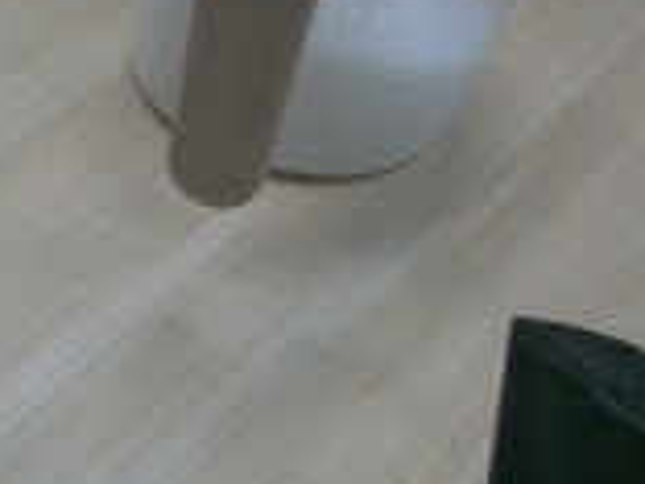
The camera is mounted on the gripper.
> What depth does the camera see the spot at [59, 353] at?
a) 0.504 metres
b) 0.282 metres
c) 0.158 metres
c
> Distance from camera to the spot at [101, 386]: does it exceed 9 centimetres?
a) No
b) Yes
b
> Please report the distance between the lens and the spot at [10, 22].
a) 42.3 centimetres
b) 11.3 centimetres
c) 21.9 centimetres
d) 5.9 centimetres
c
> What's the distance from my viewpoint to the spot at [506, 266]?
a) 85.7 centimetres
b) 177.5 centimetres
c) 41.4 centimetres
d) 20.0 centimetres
d
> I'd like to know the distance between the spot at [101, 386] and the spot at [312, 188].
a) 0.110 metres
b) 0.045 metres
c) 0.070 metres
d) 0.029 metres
c
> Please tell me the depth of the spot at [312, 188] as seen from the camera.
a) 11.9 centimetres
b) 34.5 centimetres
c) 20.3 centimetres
c
